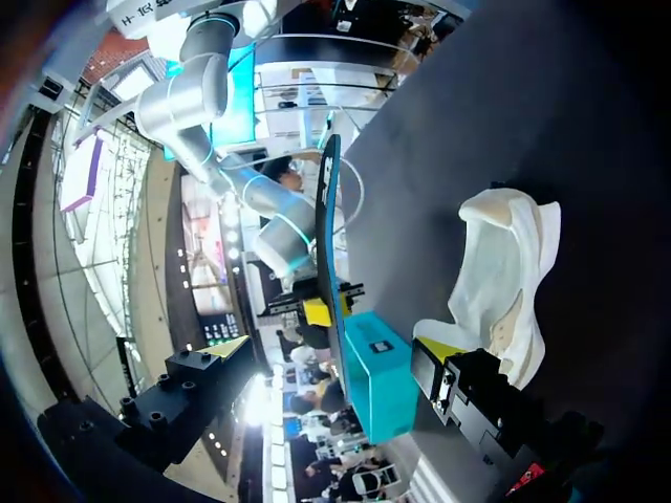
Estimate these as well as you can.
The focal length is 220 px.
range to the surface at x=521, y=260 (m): 0.14
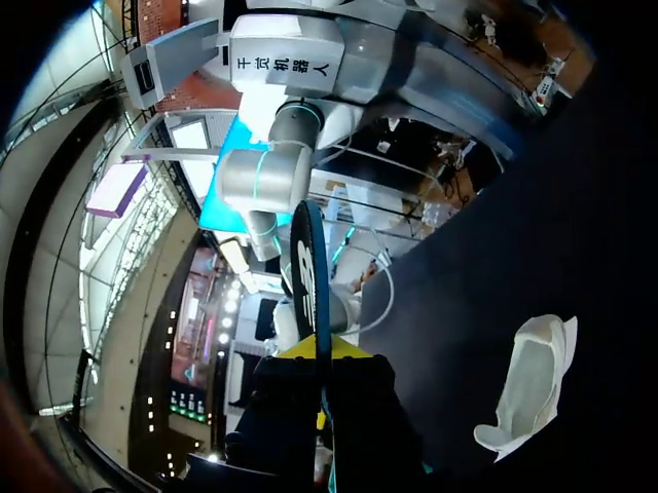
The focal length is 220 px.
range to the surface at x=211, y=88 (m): 1.63
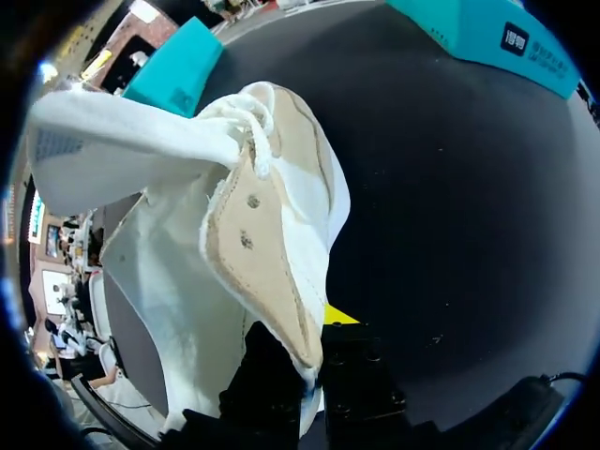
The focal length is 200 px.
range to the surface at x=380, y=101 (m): 0.15
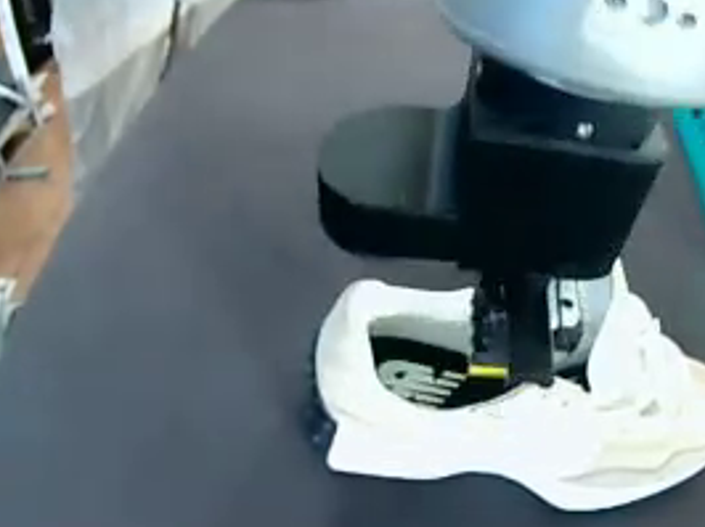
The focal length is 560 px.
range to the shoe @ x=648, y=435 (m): 0.28
